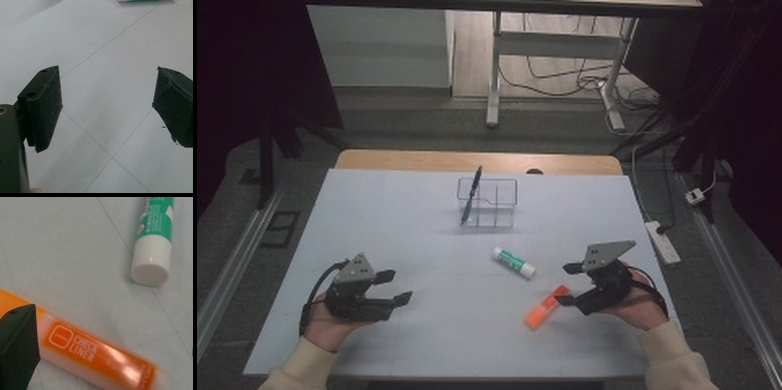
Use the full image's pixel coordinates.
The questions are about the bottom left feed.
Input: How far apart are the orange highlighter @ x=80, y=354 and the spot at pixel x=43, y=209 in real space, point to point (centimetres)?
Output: Around 14.0 cm.
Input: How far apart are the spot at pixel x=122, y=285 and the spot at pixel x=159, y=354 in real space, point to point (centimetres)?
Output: Around 5.5 cm.
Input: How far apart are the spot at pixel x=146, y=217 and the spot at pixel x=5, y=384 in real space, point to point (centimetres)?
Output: Around 15.8 cm.
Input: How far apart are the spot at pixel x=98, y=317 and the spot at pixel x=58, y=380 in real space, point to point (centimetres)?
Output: Around 4.8 cm.
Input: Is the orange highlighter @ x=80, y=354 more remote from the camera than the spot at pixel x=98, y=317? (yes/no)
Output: No.
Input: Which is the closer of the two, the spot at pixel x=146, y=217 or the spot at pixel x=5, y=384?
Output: The spot at pixel x=5, y=384.
